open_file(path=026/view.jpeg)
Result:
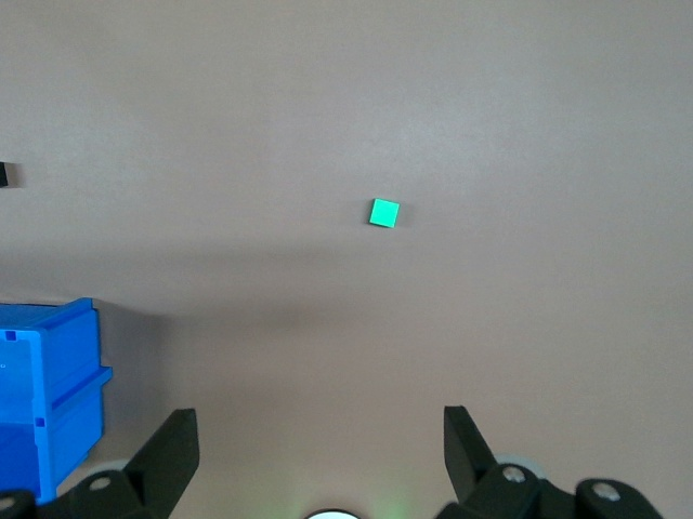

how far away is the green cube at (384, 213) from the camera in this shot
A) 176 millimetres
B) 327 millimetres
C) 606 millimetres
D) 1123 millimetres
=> C
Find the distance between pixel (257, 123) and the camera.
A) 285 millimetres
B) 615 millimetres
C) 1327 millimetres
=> B
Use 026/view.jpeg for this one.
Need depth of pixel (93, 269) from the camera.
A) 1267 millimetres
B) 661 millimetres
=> B
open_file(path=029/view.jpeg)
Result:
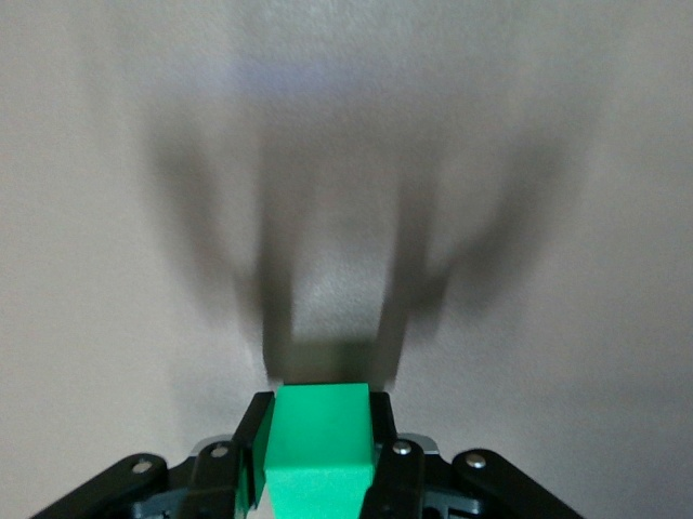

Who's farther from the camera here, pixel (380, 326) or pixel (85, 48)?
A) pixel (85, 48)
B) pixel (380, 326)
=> B
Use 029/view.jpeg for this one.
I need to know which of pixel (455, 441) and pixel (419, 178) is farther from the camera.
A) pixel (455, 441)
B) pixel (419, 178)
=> A
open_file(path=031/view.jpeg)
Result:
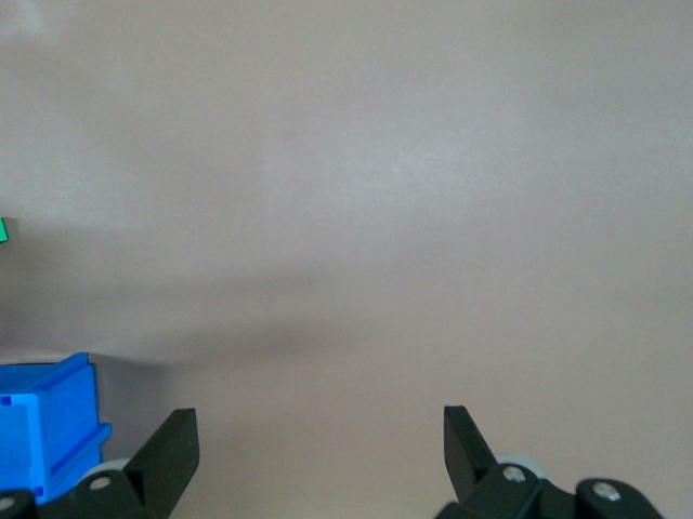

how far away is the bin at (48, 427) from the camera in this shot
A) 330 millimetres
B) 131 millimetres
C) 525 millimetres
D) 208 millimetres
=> C
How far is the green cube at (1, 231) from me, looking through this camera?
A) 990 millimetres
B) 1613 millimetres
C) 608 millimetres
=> C
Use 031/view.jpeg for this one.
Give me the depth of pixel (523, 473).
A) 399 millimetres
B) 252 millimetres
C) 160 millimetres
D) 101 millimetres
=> D
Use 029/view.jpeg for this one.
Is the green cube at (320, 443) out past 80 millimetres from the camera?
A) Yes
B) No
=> A
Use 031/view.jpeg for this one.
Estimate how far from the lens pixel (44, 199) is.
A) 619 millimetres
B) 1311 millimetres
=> A
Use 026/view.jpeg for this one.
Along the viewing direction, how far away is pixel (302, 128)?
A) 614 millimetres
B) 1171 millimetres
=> A
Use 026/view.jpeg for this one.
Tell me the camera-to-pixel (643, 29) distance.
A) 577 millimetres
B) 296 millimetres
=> A
